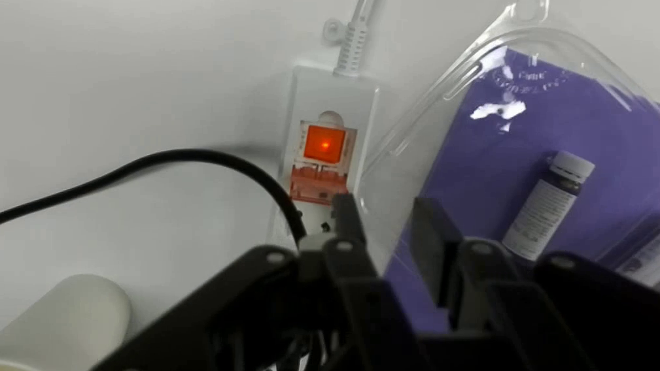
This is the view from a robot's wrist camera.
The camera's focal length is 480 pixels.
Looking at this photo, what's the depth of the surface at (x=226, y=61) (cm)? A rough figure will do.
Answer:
~29 centimetres
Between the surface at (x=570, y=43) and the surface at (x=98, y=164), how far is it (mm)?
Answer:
~307 millimetres
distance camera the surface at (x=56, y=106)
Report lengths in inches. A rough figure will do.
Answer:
~12 inches
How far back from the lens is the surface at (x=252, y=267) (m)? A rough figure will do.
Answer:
~0.11 metres
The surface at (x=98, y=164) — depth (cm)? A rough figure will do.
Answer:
~31 centimetres
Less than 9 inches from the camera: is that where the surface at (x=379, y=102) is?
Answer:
no
